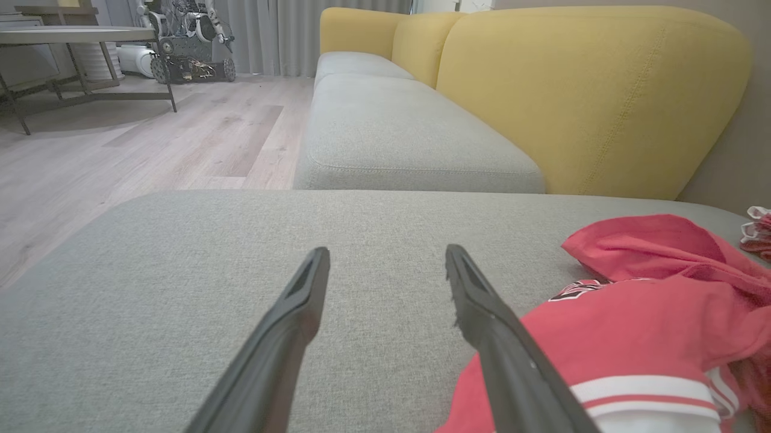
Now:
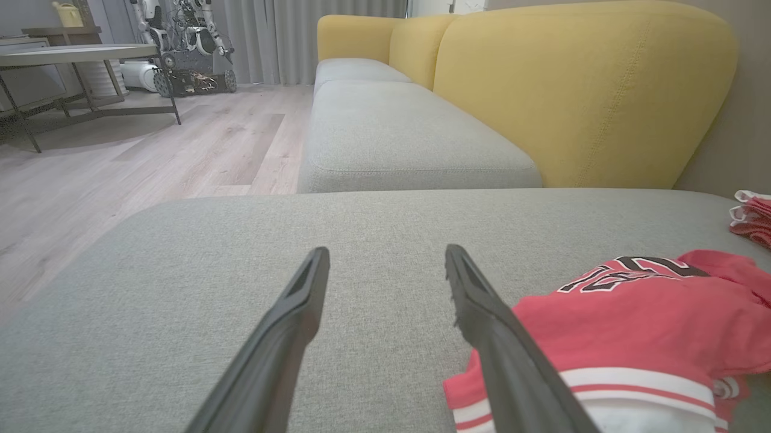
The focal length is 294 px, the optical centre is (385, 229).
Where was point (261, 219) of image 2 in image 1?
[253, 216]
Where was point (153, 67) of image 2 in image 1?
[150, 52]
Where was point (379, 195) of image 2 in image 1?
[380, 195]
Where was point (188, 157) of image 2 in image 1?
[182, 146]
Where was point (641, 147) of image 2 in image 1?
[648, 156]
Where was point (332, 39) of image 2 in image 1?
[334, 32]
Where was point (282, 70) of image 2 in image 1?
[283, 61]
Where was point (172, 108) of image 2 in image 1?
[168, 95]
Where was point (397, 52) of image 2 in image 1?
[401, 48]
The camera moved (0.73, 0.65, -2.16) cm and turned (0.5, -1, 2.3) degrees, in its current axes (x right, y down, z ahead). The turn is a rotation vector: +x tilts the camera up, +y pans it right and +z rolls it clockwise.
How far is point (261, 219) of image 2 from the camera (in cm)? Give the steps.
Same point in image 1: (253, 216)
Lens distortion: small
Without the rotation = (253, 216) rotated by (-0.5, 1, -2.3) degrees = (259, 224)
Disparity in y = 224 - 219 = 5 px, too small to triangulate
Estimated depth ≈ 36.4 cm
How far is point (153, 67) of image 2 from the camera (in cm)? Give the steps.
Same point in image 1: (150, 52)
Lens distortion: too large to triangulate
Estimated depth ≈ 255.6 cm
